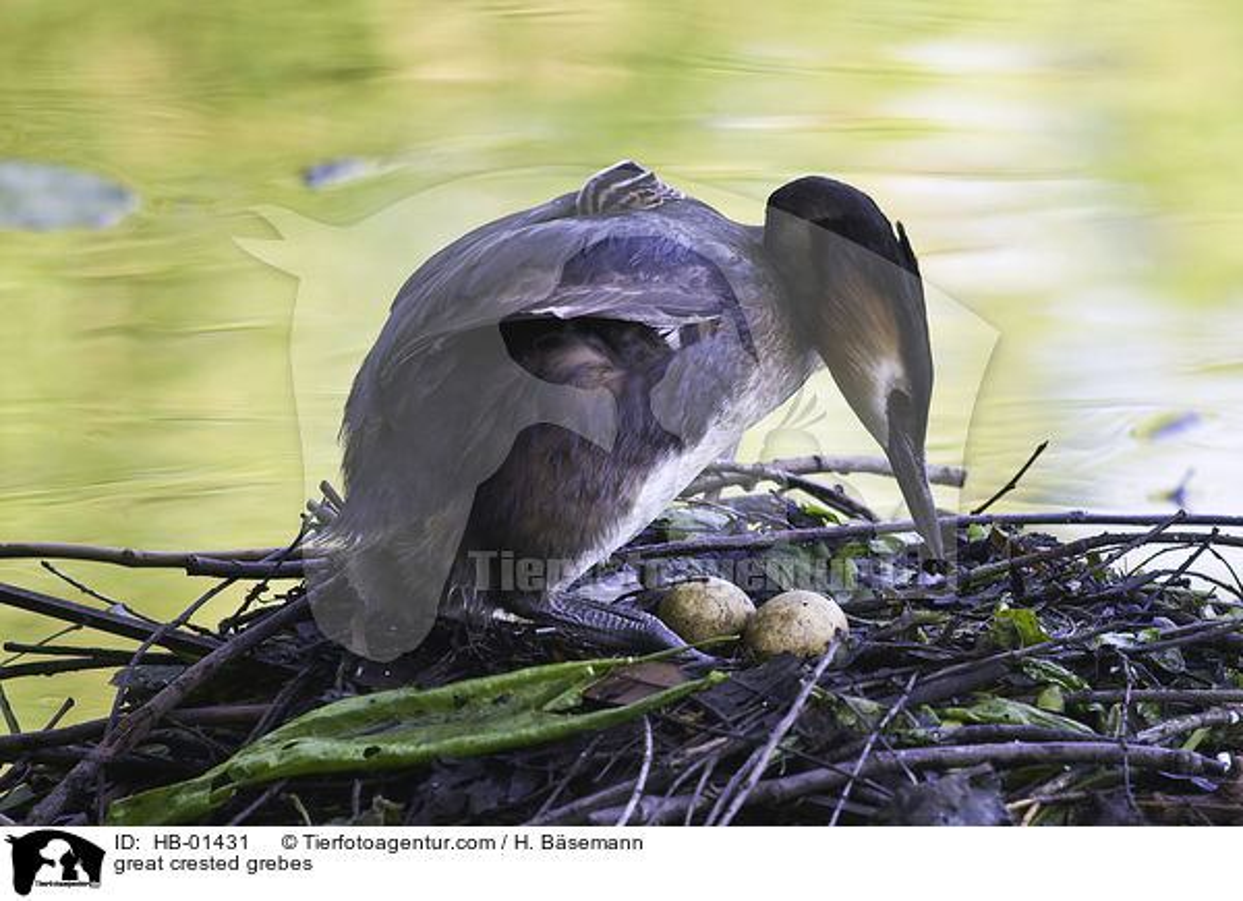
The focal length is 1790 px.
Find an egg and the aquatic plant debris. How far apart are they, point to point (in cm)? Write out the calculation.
Egg: at (796, 624), depth ≈ 91.7 cm
Aquatic plant debris: at (405, 734), depth ≈ 83.4 cm
Gap across the image ≈ 19.5 cm
Depth gap = 91.7 − 83.4 = 8.3 cm
Distance = √(gap across the image² + depth gap²) = √(19.5² + 8.3²) = 21.2 cm
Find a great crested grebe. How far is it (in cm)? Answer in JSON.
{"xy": [601, 392], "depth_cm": 91.0}
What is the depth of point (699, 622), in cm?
95.9
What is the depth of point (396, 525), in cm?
92.9
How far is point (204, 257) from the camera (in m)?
1.08
